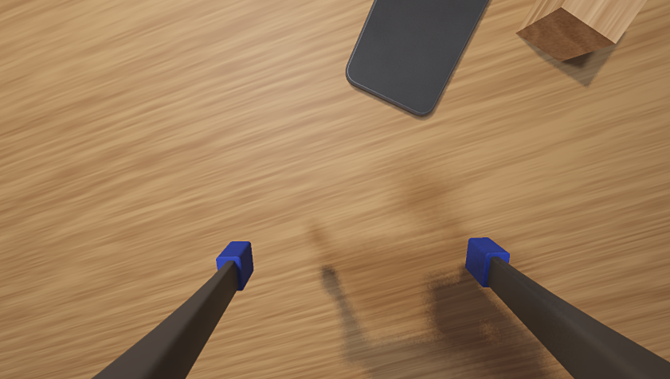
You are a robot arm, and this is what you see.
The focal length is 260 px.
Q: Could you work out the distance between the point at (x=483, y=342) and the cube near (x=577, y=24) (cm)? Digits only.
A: 26.4
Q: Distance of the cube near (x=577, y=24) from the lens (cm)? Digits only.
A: 15.8
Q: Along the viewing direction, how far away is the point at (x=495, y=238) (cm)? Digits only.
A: 22.8
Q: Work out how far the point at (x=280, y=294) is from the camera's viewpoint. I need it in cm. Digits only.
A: 24.4
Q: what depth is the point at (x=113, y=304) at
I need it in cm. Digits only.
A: 25.0
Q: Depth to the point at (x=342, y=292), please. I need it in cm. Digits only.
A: 24.2
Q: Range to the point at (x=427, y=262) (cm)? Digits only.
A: 23.4
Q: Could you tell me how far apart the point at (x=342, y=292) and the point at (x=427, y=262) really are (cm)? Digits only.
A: 8.2
